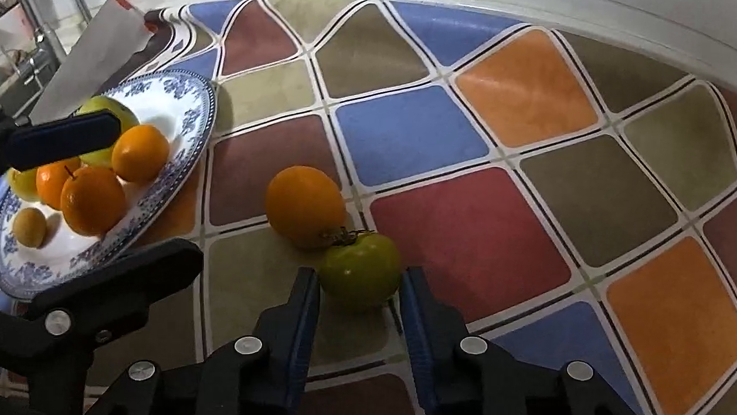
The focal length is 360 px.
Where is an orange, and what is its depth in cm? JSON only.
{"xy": [303, 201], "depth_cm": 13.9}
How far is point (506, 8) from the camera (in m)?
0.194
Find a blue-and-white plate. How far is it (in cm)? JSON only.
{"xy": [173, 100], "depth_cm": 24.5}
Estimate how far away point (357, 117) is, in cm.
20.8
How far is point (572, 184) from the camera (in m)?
0.154
